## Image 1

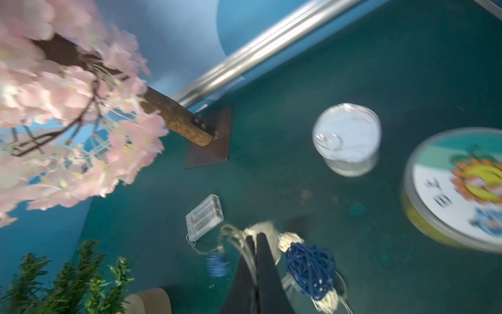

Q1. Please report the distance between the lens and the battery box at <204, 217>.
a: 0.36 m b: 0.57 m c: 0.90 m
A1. a

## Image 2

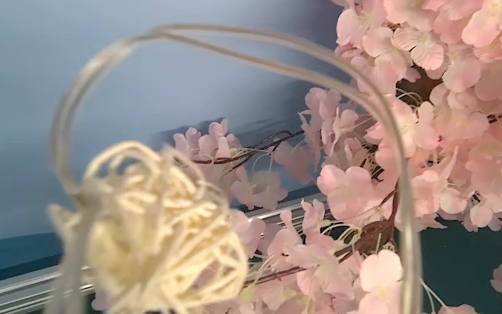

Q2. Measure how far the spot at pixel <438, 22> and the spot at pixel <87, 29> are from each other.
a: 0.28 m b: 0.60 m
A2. a

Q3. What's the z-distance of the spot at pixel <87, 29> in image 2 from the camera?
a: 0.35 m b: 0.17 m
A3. a

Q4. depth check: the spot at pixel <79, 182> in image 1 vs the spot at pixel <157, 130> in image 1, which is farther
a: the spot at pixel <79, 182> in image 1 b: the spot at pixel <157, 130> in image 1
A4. b

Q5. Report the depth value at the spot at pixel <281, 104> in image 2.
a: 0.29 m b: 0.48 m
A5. b

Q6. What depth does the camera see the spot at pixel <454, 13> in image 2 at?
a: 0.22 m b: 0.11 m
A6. a

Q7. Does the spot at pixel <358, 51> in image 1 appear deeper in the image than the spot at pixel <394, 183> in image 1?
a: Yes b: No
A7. a

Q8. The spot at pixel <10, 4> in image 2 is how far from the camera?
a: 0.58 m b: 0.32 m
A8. b

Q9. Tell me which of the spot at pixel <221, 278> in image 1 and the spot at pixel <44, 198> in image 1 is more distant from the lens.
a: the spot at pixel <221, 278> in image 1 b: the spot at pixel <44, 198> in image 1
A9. a

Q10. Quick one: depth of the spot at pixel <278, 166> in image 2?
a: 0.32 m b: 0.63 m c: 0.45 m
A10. c

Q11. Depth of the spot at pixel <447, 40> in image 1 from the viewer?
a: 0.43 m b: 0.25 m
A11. b

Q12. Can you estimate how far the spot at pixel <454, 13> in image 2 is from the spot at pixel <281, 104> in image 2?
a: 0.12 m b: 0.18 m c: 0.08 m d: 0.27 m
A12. d

